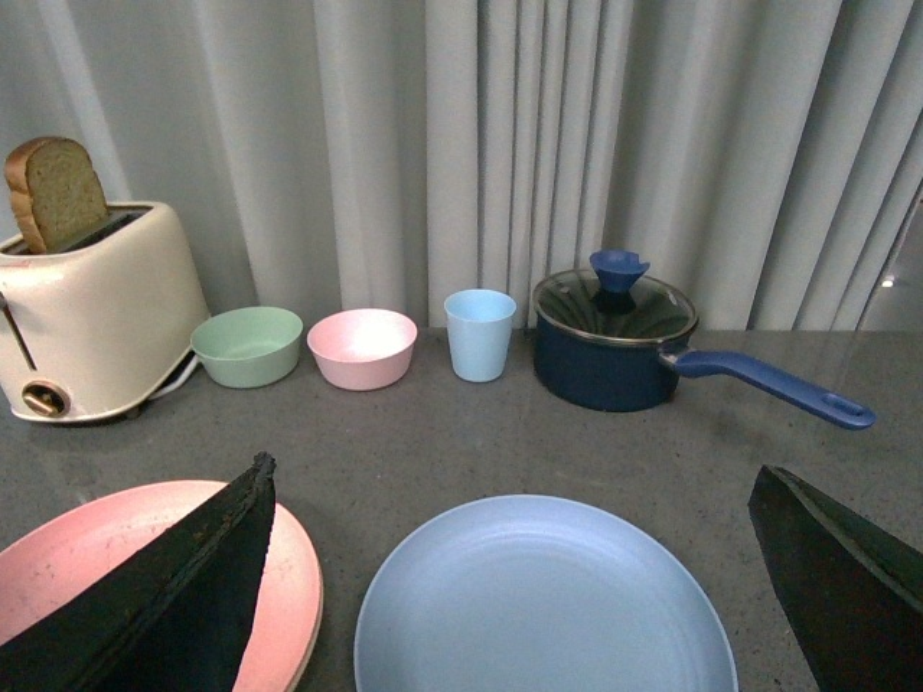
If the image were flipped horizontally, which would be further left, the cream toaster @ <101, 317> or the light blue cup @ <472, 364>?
The light blue cup.
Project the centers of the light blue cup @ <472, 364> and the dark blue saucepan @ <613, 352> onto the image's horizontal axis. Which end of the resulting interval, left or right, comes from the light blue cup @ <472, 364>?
Left.
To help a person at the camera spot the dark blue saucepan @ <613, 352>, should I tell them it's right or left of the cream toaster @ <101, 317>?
Right.
